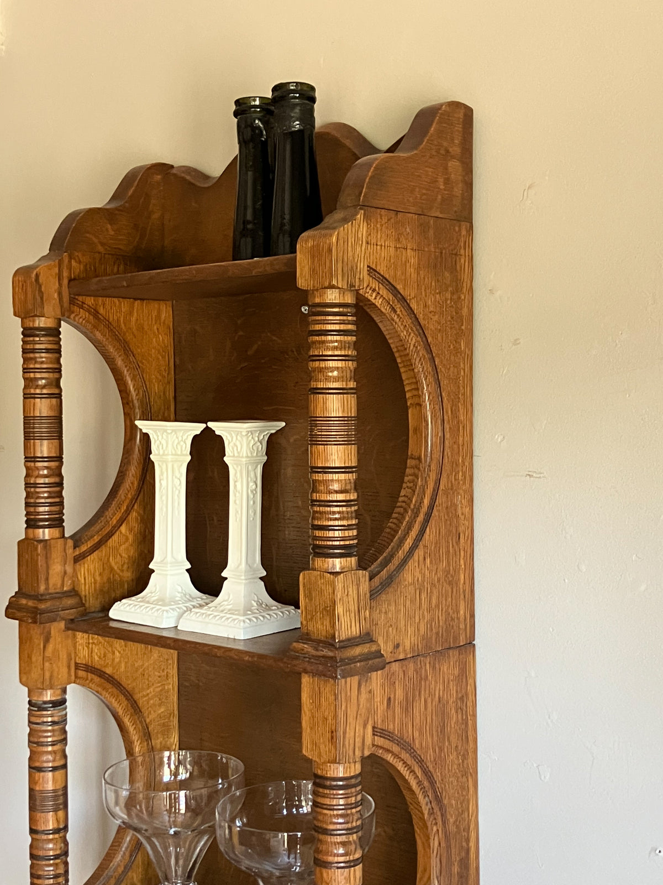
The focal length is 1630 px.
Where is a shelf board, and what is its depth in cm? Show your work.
Position in the image: (199, 643)
Edges: (66, 623), (305, 664)
Size in the image = sqrt((305 - 66)^2 + (664 - 623)^2) = 242 px
Physical size: about 21.8 cm
Distance from the camera = focal length * physical size / size in the image = 1630 * 21.8 / 242 = 146.8 cm
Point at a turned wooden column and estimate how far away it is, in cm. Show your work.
Position in the image: (332, 429)
Edges: (332, 289), (335, 570)
Size in the image = sqrt((335 - 332)^2 + (570 - 289)^2) = 281 px
Physical size: about 23.0 cm
Distance from the camera = focal length * physical size / size in the image = 1630 * 23.0 / 281 = 133.4 cm
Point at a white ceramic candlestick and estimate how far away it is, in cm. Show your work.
Position in the image: (244, 543)
Edges: (241, 637), (247, 421)
Size in the image = sqrt((247 - 241)^2 + (637 - 421)^2) = 216 px
Physical size: about 20.2 cm
Distance from the camera = focal length * physical size / size in the image = 1630 * 20.2 / 216 = 152.4 cm
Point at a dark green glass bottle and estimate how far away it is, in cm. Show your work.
Position in the image: (294, 166)
Edges: (293, 250), (294, 82)
Size in the image = sqrt((294 - 293)^2 + (250 - 82)^2) = 168 px
Physical size: about 15.0 cm
Distance from the camera = focal length * physical size / size in the image = 1630 * 15.0 / 168 = 145.5 cm
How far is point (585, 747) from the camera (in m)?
1.436
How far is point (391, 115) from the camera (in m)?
1.543
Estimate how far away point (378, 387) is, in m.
1.535
